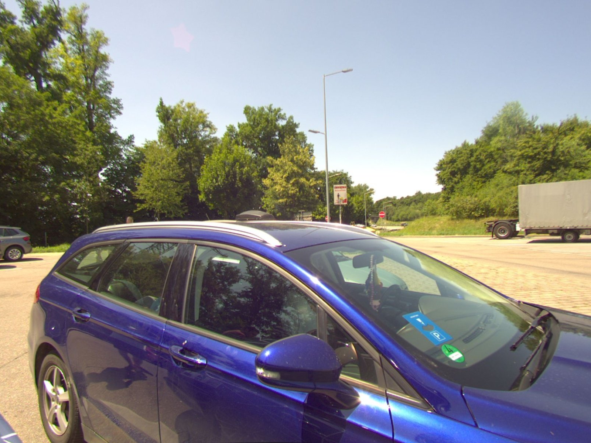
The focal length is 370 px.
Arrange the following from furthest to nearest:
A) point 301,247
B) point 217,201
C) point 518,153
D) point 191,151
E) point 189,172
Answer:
point 189,172 → point 191,151 → point 518,153 → point 217,201 → point 301,247

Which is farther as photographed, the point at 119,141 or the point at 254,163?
the point at 254,163

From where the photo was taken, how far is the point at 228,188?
34006 mm

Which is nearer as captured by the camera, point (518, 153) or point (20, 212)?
point (20, 212)

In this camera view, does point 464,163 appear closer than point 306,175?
No

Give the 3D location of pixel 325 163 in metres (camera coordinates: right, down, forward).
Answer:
(2.15, -4.12, 27.29)

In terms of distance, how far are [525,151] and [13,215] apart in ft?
148

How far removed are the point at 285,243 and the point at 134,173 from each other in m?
40.8

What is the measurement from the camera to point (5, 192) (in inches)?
887

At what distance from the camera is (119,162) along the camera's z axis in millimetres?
38114

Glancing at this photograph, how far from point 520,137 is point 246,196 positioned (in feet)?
113

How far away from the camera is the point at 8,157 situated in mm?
23141

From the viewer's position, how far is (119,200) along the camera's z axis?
3883 cm

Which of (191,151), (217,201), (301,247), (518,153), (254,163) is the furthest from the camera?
(254,163)

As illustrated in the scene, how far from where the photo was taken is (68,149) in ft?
86.2

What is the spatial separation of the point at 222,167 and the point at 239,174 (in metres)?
1.87

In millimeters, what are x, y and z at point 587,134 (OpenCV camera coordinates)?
(30267, -8759, 40410)

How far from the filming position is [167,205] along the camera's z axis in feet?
105

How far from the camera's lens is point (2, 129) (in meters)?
24.3

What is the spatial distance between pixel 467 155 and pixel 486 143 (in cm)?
542

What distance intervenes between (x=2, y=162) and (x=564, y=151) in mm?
46184

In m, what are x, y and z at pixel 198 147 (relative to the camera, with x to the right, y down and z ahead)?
(-13.54, -10.04, 50.29)

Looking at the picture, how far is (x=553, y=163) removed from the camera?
3631 centimetres
